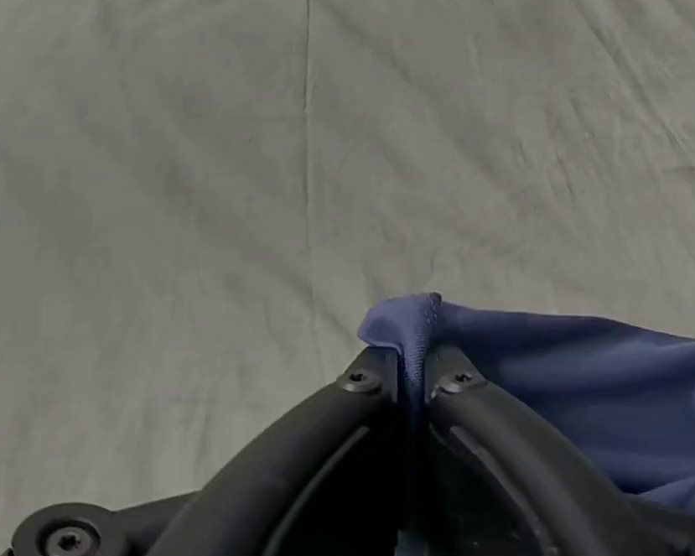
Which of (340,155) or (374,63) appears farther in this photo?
(374,63)

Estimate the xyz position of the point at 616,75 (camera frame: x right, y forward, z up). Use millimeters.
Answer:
(179, 261, 127)

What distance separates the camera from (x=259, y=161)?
0.248 metres

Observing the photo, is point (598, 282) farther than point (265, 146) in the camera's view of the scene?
No

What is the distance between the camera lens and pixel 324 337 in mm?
203

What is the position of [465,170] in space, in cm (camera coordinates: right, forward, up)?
(6.1, 23.6, 5.4)

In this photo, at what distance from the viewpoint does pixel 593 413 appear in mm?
160

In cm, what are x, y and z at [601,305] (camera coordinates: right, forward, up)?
(11.2, 19.7, -1.8)

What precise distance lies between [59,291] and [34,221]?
5.4cm

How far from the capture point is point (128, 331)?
209 mm

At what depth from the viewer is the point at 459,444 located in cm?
8.3

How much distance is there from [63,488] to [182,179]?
16.6 centimetres

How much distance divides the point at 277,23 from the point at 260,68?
2.05 inches

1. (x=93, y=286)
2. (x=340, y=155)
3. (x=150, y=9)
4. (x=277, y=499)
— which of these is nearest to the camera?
(x=277, y=499)

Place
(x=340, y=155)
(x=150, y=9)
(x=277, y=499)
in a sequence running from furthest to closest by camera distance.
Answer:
(x=150, y=9) > (x=340, y=155) > (x=277, y=499)

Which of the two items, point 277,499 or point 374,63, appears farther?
point 374,63

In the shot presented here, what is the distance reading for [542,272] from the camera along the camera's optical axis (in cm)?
20.7

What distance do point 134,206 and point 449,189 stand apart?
0.543 ft

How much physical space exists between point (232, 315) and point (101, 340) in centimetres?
6.5

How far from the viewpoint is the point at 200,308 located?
21.2 centimetres

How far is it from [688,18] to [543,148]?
234 millimetres

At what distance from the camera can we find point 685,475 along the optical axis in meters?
0.148

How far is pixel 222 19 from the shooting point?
31.5 centimetres
